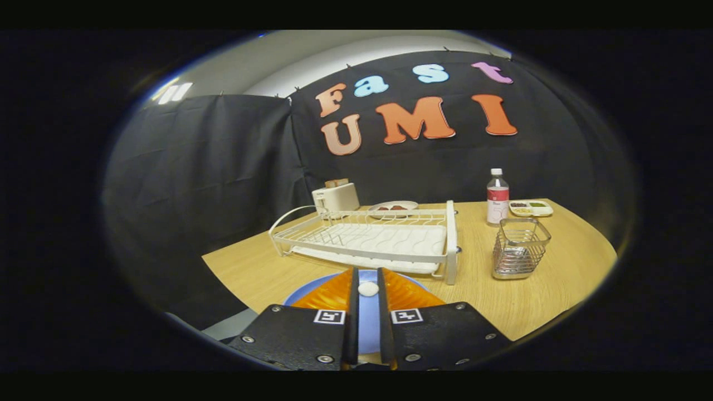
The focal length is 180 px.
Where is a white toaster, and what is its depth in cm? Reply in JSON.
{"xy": [336, 196], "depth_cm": 69.6}
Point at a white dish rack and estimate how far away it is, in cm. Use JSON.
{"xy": [367, 240], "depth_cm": 46.8}
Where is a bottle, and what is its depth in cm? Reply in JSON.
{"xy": [498, 197], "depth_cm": 36.5}
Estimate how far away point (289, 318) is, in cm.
6.2
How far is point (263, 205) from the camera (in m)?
0.987
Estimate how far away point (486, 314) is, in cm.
16.1
